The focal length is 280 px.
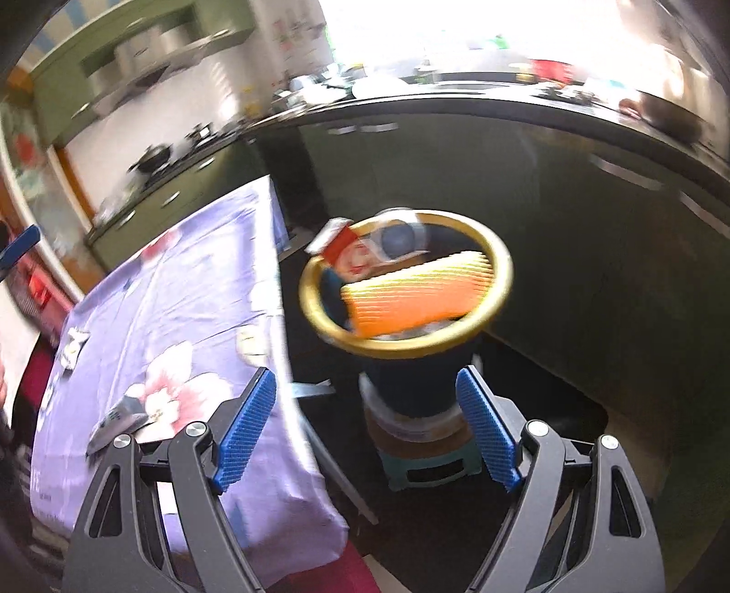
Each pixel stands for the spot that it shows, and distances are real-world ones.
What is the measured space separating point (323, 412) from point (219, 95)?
2422 mm

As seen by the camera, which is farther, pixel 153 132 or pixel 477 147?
pixel 153 132

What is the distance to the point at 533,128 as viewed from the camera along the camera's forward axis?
0.36 meters

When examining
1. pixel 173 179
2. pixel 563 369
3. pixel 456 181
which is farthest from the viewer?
pixel 173 179

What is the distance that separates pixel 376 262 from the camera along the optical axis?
1.096 ft

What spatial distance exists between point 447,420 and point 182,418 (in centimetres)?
38.8

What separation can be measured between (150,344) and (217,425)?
0.27 metres

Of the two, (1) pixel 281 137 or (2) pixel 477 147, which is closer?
(2) pixel 477 147

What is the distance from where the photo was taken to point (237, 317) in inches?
9.42

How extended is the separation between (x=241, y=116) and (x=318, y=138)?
5.132 ft

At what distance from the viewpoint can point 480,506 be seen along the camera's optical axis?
1.809ft

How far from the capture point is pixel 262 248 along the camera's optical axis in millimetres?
306

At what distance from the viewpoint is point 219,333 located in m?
0.23

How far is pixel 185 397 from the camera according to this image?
18.9 cm

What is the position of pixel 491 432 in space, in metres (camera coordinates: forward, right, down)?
(0.077, 0.041, 0.042)

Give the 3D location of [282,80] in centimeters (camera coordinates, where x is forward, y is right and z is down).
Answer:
(147.5, -56.8, -156.4)

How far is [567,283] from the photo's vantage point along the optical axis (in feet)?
1.66
